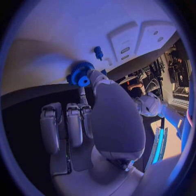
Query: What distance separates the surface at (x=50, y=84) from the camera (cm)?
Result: Roughly 11.8 centimetres
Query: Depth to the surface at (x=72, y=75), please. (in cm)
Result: Roughly 11.1 centimetres
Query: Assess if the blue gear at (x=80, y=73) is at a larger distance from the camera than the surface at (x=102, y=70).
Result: Nope
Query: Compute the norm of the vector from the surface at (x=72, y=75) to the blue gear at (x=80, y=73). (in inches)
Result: Roughly 0.7 inches
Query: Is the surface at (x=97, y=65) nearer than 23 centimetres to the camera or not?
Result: Yep
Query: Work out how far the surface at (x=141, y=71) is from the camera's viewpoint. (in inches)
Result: Roughly 35.4 inches
